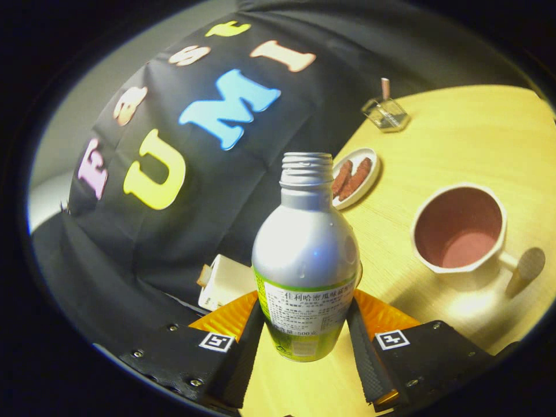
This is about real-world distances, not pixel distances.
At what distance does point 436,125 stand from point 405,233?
13.08 inches

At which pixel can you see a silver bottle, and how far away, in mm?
(306, 255), 83 mm

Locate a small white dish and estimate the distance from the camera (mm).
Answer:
(357, 176), 430 mm

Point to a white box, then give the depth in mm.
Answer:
[224, 281], 423 mm

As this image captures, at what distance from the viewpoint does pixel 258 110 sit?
63.9 centimetres

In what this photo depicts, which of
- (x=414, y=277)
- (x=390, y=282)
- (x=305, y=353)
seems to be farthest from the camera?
(x=390, y=282)

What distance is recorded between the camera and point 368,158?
1.401ft

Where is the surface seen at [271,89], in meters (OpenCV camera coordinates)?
(-0.046, -0.549, 0.623)

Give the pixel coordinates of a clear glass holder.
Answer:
[386, 113]

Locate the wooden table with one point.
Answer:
(468, 133)

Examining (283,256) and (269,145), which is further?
(269,145)

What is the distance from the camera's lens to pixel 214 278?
0.421 metres

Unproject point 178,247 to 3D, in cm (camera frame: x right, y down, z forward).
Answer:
(-42.7, 18.1, 71.3)

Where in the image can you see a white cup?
[459, 229]

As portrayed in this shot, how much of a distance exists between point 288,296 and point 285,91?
31.73 inches

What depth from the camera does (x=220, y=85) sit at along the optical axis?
1.966 ft

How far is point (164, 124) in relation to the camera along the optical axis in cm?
61.3

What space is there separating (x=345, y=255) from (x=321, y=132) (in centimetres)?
71.3

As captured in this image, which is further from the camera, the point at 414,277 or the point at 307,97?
the point at 307,97

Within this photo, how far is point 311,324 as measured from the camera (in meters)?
0.091

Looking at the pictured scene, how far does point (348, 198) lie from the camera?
39.9 cm

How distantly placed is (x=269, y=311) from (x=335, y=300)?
43 mm

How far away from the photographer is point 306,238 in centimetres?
8.6
